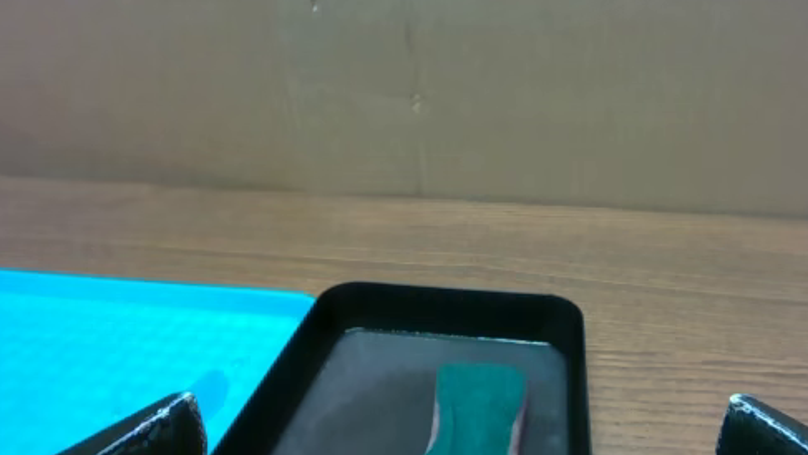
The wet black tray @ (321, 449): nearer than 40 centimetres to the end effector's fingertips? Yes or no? yes
